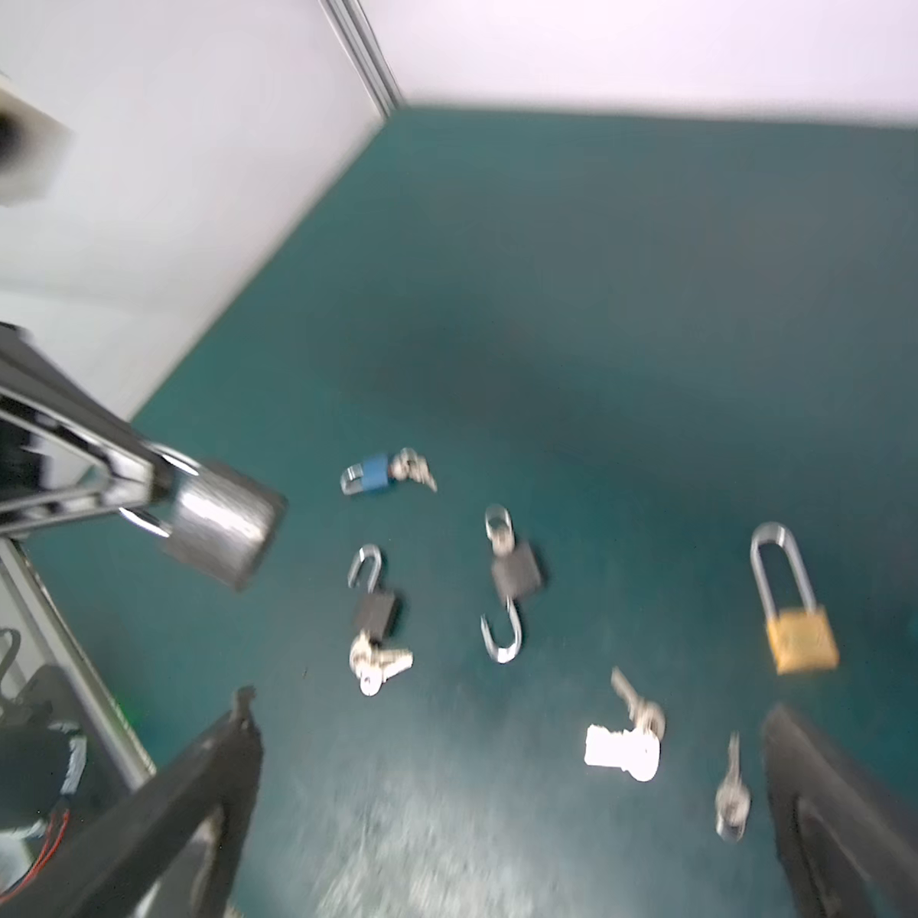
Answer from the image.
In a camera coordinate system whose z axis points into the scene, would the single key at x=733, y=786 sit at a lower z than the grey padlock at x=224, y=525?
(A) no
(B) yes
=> A
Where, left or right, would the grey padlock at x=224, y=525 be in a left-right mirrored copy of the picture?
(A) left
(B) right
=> B
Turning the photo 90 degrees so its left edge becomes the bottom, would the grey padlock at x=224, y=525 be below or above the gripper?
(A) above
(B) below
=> B
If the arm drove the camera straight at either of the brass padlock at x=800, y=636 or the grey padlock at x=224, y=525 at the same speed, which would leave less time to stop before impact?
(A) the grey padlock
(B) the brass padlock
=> A
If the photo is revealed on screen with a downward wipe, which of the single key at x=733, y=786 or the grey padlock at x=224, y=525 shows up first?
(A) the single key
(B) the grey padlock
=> B
